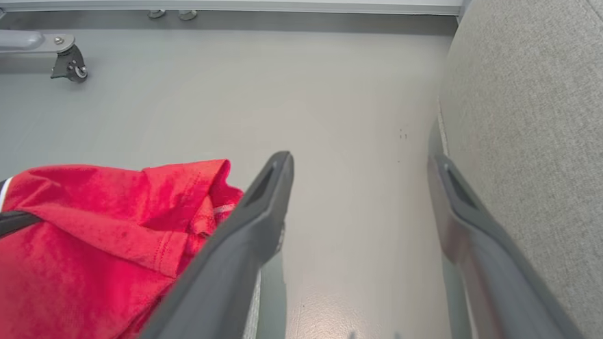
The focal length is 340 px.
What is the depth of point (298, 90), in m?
0.61
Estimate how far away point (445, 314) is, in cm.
39.7
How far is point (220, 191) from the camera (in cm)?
29.6
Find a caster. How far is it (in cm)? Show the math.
Position in the image: (70, 66)
Opposite edges: (68, 79), (74, 44)
Size in pixels = √((74 − 68)² + (79 − 44)²) = 36 px
True size ≈ 6.3 cm
Distance from the camera = focal length × true size / size in pixels = 340 × 6.3 / 36 = 59.5 cm
